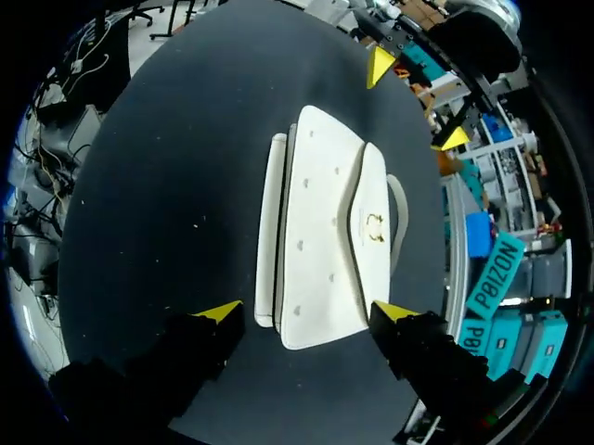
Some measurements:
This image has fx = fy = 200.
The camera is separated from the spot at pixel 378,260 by 177 mm.
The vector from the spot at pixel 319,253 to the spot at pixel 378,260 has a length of 68 mm.
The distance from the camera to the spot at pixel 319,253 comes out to 144 mm.
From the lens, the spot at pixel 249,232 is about 173 mm away.
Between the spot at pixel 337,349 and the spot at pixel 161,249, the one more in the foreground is the spot at pixel 161,249.
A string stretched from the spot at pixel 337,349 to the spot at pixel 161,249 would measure 222 mm.
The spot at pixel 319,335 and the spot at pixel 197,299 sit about 105 mm from each other.
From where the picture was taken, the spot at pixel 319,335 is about 133 mm away.
